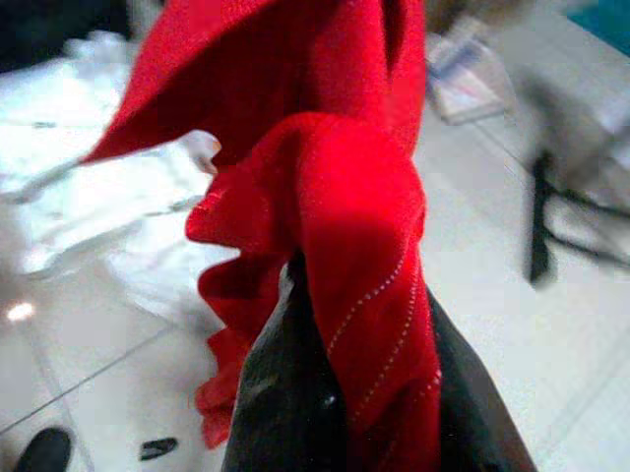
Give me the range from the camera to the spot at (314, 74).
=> Approximately 0.076 meters.
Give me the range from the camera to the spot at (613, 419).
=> Approximately 0.747 meters.
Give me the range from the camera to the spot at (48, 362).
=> Approximately 0.680 meters.
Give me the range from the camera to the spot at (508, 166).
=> Approximately 0.977 meters.
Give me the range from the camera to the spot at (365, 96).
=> Approximately 0.067 meters.
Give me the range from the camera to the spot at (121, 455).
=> Approximately 0.632 meters.
